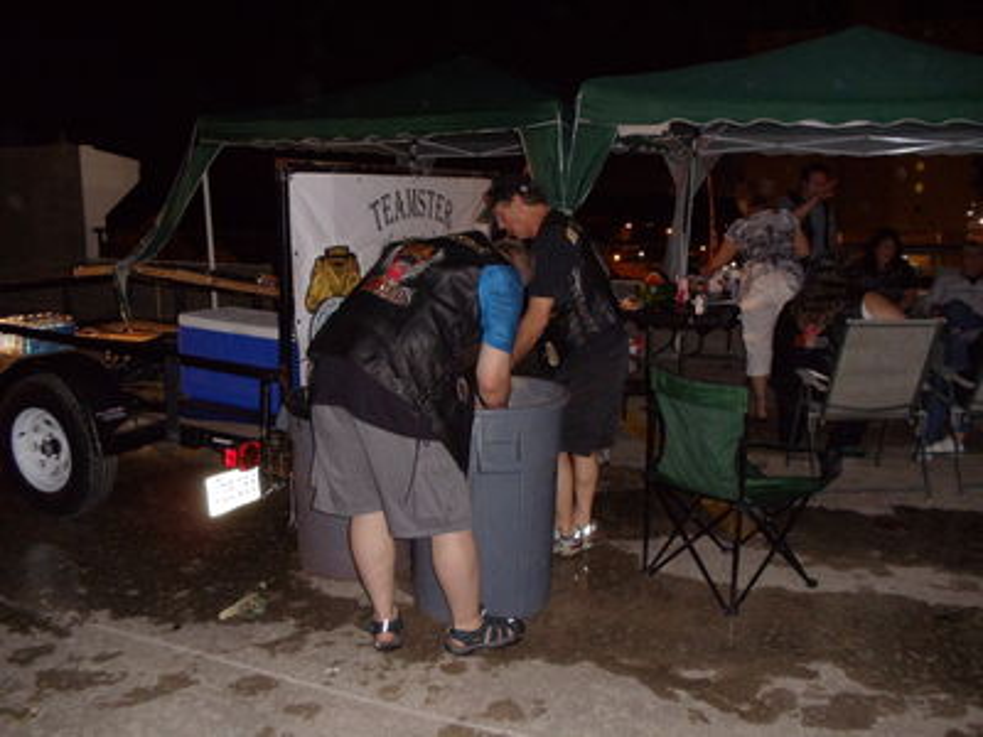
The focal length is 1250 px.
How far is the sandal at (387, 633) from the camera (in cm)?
448.6
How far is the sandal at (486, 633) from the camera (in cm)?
445.2
